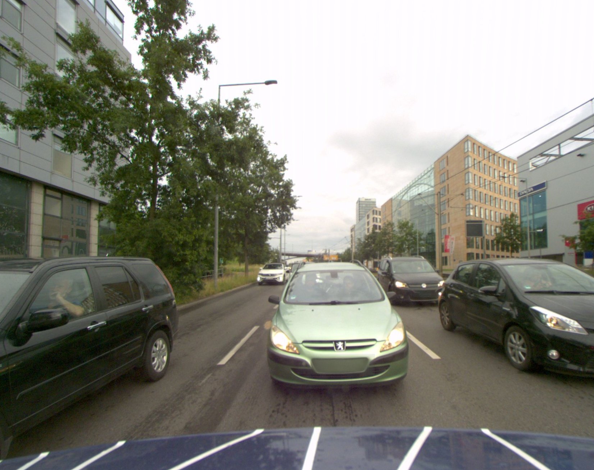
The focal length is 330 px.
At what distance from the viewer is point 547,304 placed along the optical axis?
4.11m

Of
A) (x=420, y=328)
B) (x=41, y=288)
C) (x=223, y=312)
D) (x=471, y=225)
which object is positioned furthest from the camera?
(x=471, y=225)

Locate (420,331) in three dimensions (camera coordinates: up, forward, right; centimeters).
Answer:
(-218, 705, 282)

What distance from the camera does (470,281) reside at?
6.00 m

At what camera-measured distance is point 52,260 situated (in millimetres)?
23541

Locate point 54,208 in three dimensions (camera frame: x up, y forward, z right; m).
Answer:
(1.72, 24.02, -16.55)

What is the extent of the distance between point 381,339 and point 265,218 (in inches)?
919

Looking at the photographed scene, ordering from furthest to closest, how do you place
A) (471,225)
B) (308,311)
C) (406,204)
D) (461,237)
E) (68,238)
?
(461,237) > (471,225) > (406,204) > (68,238) > (308,311)

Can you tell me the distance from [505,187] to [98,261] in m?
85.1

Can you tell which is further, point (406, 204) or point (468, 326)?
point (406, 204)

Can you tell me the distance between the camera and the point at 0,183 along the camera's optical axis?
65.4ft

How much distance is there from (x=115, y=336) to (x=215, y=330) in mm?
4823

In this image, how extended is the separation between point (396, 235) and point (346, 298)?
74.8 m

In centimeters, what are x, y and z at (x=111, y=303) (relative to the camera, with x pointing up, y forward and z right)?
(-79, 381, -208)

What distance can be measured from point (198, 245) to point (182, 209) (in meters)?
1.54

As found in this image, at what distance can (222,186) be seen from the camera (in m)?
13.0

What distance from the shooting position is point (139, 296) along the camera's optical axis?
4.32m

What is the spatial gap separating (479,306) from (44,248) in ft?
84.7

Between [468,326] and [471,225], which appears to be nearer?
[468,326]

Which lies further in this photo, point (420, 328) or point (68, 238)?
point (68, 238)

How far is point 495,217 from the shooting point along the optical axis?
242ft

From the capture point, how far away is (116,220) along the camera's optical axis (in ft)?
45.3

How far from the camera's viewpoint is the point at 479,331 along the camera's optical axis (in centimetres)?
495
